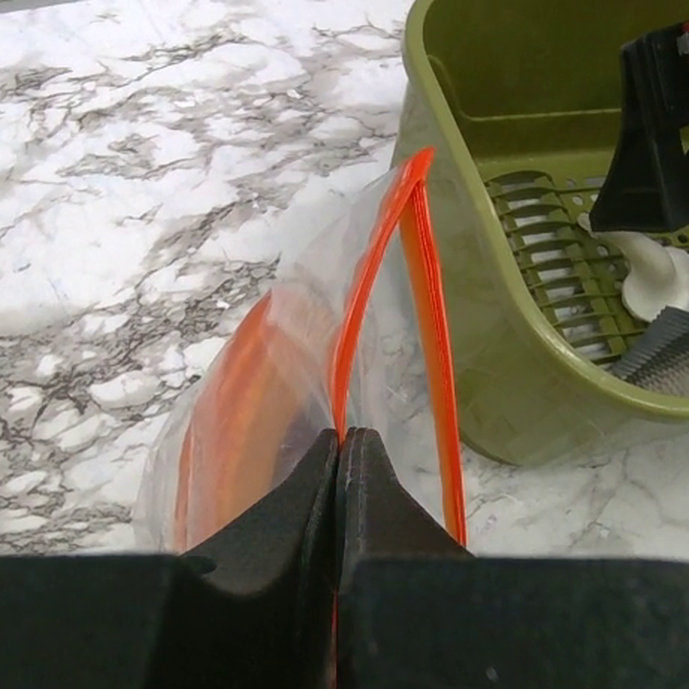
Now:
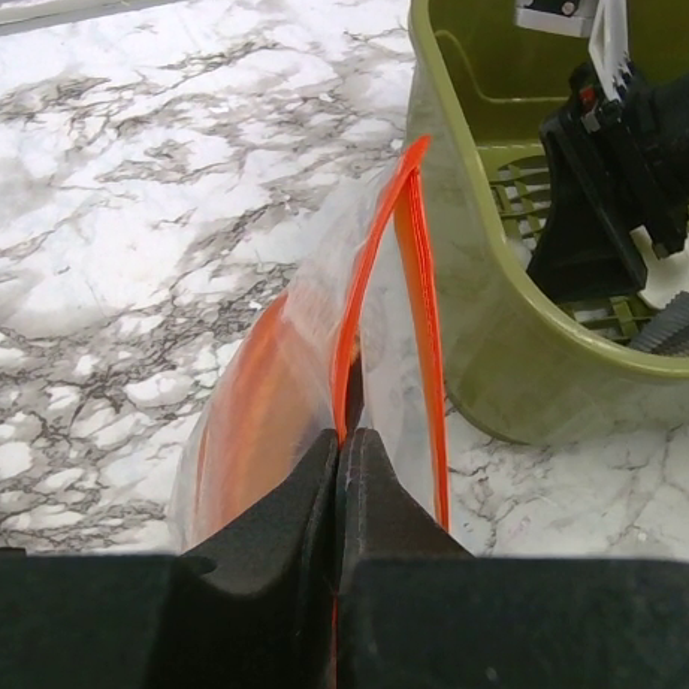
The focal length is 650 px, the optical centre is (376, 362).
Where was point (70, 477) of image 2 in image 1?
[33, 480]
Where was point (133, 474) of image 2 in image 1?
[99, 477]
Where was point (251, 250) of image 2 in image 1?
[219, 248]
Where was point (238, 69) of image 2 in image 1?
[204, 62]
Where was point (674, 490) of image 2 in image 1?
[635, 488]
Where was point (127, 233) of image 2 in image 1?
[91, 230]
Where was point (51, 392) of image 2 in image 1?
[12, 393]
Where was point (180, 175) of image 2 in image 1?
[144, 171]
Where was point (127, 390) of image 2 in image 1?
[92, 391]
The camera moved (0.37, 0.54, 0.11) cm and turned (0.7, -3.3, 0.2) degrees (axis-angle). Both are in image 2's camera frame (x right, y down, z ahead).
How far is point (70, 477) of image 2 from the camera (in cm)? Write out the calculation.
In image 1: (33, 480)
Lens distortion: small
Without the rotation = (33, 480) rotated by (-0.7, 3.3, -0.2) degrees = (79, 486)
Disparity in x = 79 − 70 = 9 px, too small to triangulate
Estimated depth ≈ 36.7 cm
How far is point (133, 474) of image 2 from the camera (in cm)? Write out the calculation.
In image 1: (99, 477)
Lens distortion: small
Without the rotation = (99, 477) rotated by (-0.7, 3.3, -0.2) degrees = (142, 483)
Disparity in x = 142 − 133 = 9 px, too small to triangulate
Estimated depth ≈ 37.3 cm
